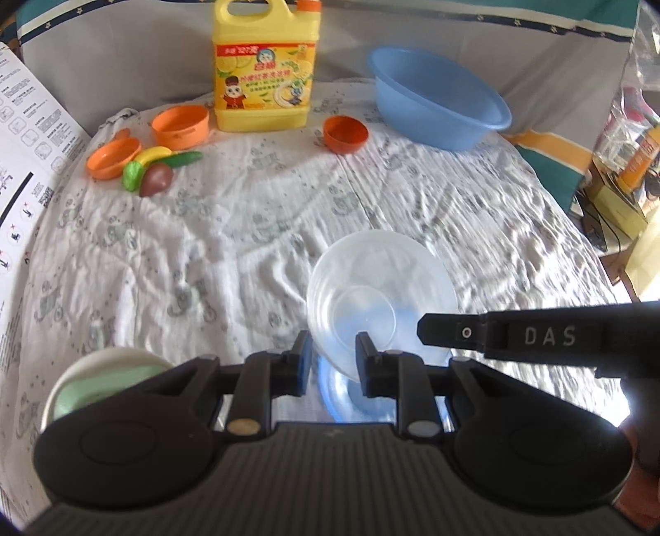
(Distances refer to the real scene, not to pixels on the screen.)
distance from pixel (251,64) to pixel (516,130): 62.2 cm.
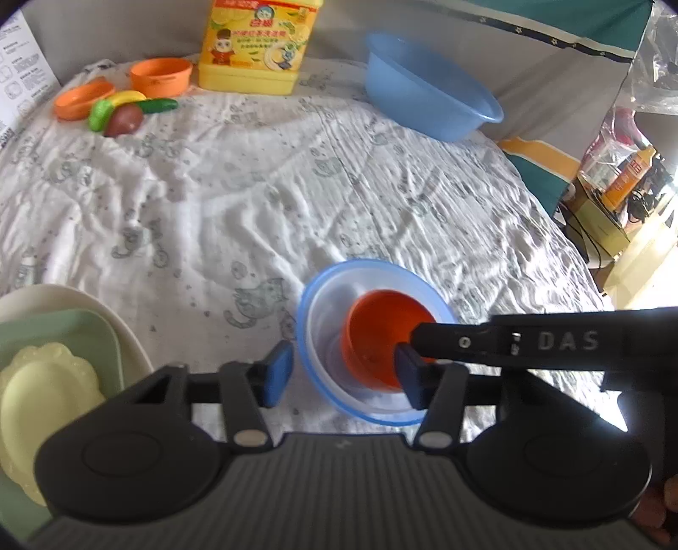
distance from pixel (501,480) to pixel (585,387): 32.6 cm.
